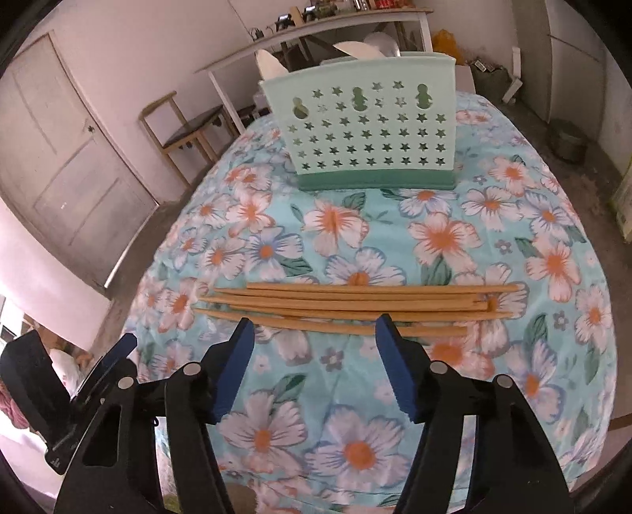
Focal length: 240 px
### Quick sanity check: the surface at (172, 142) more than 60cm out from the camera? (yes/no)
Yes

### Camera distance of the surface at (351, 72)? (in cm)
Roughly 16.1cm

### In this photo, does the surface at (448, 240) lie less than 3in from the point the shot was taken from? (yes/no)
No

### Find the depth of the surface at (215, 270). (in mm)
Roughly 244mm

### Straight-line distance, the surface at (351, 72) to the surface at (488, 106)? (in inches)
Roughly 13.5in

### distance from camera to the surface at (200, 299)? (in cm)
Roughly 23.0cm

